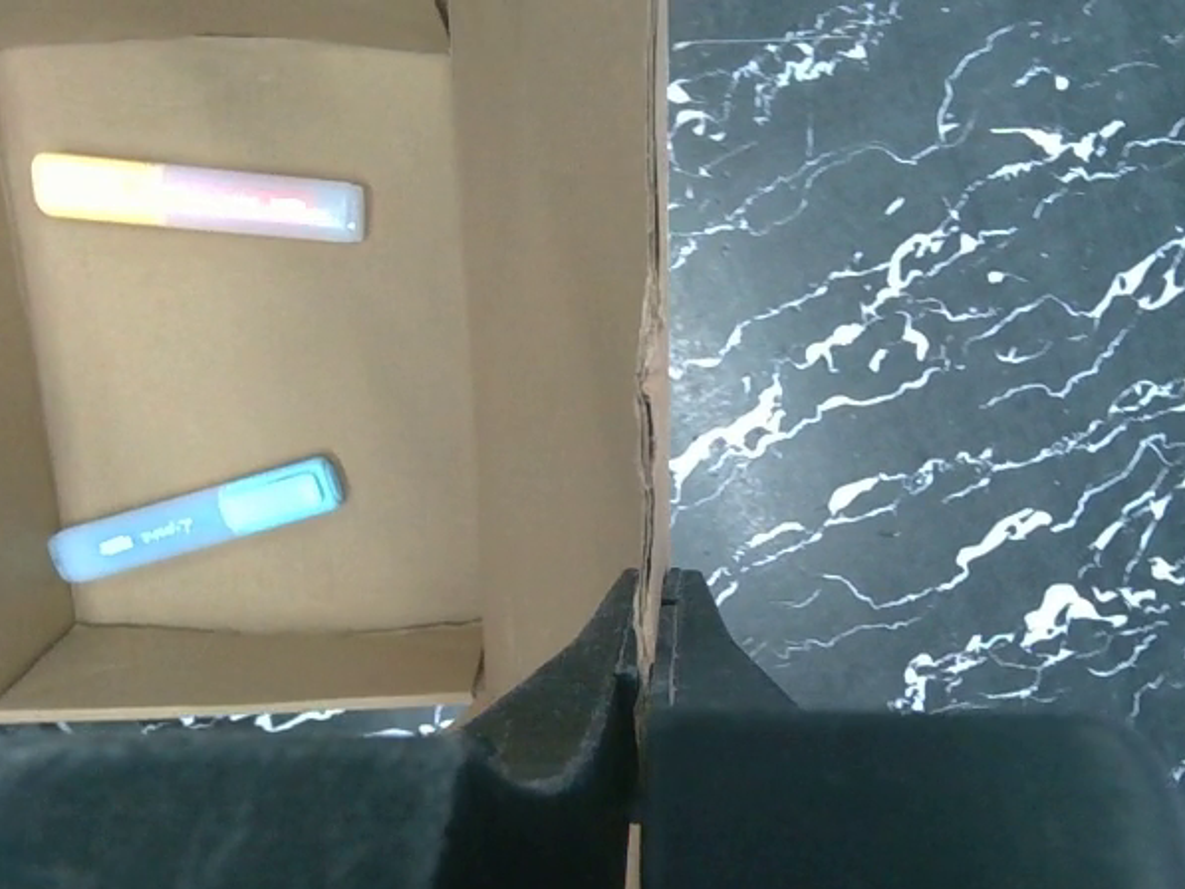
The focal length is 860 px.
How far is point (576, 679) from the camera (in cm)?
9.3
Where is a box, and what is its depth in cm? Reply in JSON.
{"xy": [155, 358], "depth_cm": 34.6}
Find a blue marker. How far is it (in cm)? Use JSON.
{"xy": [185, 524], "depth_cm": 34.8}
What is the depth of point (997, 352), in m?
0.411
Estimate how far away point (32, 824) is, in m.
0.031
